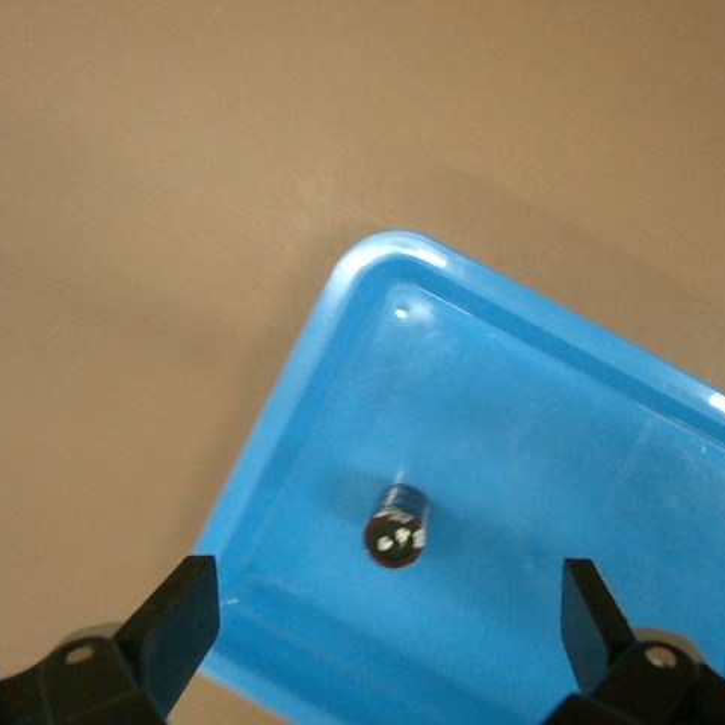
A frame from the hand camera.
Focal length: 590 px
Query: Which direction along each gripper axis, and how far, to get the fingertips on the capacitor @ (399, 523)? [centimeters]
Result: It's 0.3 centimeters left, 2.3 centimeters down and 11.8 centimeters forward in the gripper's frame.
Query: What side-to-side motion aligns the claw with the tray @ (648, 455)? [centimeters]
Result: Something like 13.3 centimeters right.
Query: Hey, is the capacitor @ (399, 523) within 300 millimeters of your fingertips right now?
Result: yes
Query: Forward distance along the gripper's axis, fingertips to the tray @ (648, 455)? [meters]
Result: 0.159 meters in the pointing direction.
